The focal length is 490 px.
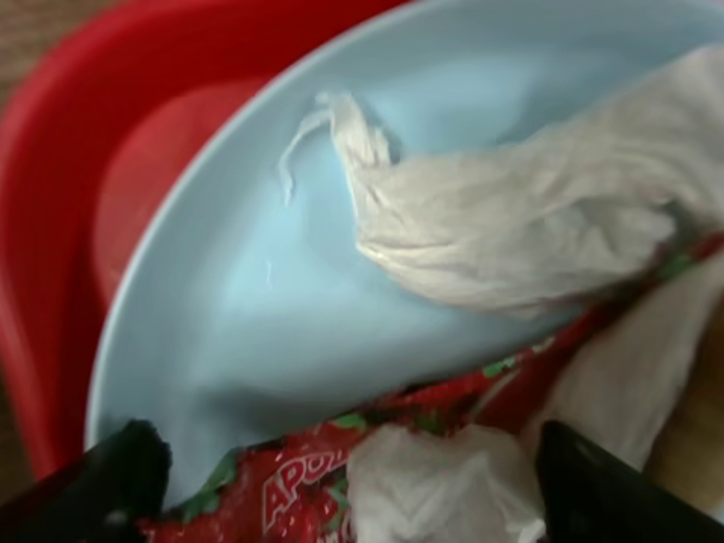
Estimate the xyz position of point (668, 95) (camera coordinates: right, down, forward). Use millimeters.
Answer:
(57, -33, 92)

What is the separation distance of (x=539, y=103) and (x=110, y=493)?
0.106 metres

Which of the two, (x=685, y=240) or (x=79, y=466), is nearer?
(x=79, y=466)

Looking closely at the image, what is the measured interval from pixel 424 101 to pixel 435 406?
61 mm

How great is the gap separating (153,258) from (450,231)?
0.058 metres

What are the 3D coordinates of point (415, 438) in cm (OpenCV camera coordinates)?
(0.9, 2.9, 8.5)

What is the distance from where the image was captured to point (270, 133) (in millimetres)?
96

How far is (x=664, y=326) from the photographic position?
8.9cm

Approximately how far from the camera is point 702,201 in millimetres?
96

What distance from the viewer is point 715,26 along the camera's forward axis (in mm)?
90

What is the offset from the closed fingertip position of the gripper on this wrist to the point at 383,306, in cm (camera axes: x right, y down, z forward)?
(0.8, -2.6, 1.7)

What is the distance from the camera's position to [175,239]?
9.3 cm

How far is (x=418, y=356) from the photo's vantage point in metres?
0.114

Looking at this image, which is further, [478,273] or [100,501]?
[478,273]

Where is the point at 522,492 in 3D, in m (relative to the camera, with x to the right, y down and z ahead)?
(0.027, 0.038, 0.084)

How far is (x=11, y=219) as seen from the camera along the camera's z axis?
0.088m

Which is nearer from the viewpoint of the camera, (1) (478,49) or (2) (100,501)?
(2) (100,501)

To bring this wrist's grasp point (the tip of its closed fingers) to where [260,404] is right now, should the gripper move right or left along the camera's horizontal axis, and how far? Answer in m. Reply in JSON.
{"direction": "left", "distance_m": 0.020}

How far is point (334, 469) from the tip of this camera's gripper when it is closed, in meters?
0.011

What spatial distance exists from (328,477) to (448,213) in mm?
55

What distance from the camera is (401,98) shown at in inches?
3.86

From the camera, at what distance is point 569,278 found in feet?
0.327

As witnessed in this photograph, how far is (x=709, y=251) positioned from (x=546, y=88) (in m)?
0.045
